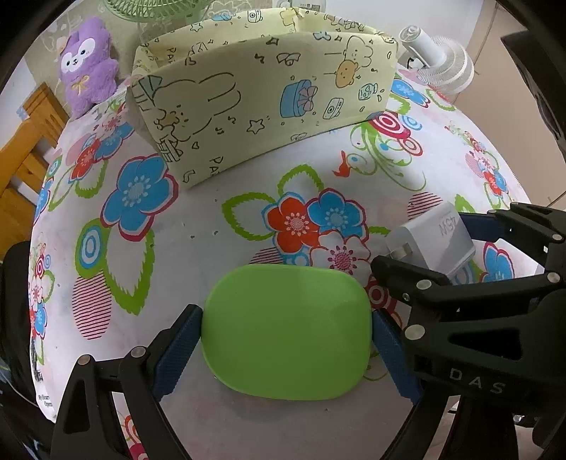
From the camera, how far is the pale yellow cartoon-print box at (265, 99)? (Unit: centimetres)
11.2
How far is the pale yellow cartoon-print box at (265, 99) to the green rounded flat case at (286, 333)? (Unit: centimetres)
13.6
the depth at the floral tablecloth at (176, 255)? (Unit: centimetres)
13.5
